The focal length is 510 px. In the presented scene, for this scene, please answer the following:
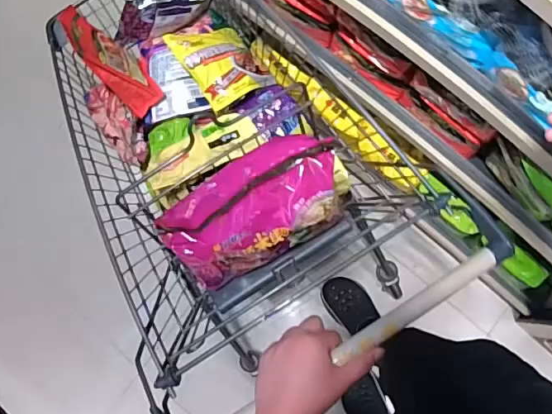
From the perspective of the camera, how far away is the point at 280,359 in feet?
1.832

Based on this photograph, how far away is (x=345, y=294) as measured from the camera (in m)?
1.417

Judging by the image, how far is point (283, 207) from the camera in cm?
71.1

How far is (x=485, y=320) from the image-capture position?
4.835ft

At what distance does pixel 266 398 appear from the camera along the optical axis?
532 millimetres

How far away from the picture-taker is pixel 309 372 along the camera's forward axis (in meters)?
0.538

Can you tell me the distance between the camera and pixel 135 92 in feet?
3.114

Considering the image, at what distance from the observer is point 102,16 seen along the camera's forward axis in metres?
0.953

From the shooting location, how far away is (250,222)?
70.6 cm

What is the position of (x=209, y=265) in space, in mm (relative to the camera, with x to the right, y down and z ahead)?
(-98, 82, 736)
